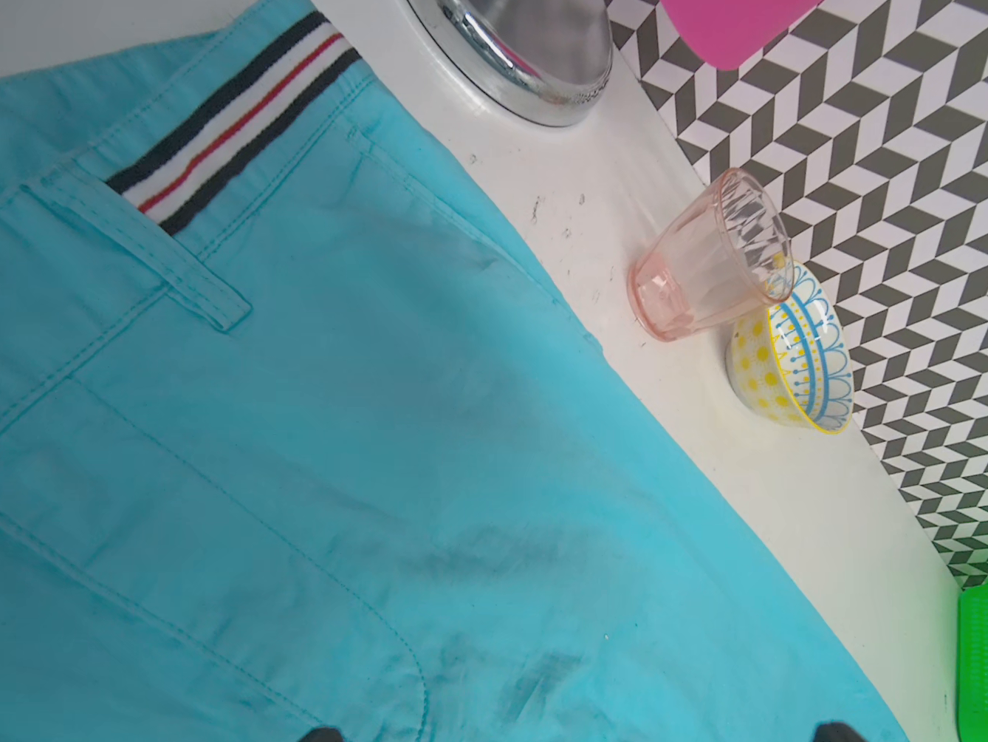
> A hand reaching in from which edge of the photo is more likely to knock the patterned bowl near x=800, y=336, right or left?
right
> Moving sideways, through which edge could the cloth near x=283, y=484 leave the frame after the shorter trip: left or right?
left
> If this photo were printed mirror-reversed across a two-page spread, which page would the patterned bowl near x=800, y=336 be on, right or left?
left
